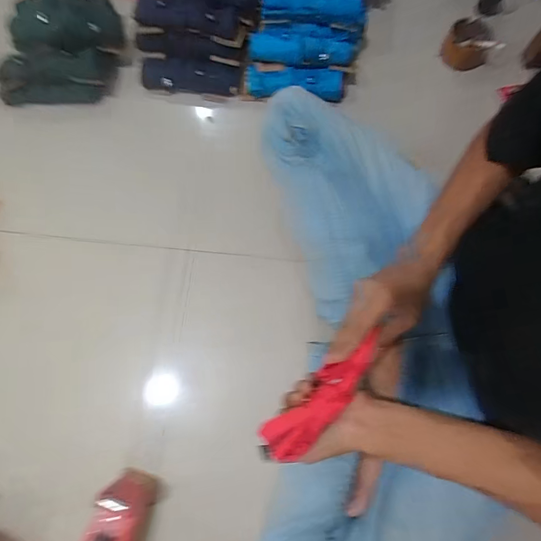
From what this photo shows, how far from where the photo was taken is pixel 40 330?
0.620 meters

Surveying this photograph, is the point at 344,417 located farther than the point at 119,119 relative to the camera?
No

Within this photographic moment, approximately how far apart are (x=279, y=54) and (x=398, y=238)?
0.436 m

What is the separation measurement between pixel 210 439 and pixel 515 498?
388 millimetres

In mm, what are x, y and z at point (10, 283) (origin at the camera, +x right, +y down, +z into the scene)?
(-448, 22, 623)

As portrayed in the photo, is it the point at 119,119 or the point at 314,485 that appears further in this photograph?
the point at 119,119

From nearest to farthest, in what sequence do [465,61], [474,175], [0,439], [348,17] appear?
[474,175], [0,439], [348,17], [465,61]

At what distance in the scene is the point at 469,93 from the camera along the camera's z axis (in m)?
0.727

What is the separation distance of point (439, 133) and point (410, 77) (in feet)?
0.477

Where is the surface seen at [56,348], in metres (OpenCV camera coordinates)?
(-0.366, 0.133, 0.617)

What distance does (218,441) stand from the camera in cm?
54.7

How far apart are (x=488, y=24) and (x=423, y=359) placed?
848 mm

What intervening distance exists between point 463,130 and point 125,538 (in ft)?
2.870

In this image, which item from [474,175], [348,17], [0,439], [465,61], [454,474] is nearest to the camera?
[454,474]

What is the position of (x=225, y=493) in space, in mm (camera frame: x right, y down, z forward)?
(-65, 324, 526)

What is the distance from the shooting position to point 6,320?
61.4cm

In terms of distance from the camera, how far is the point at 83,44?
0.664 m

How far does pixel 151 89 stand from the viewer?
0.704m

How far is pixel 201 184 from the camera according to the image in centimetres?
64.6

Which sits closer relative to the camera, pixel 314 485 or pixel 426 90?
pixel 314 485

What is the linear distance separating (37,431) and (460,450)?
59.8 centimetres

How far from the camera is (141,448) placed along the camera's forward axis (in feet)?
1.804

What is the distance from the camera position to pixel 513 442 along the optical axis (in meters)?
0.352
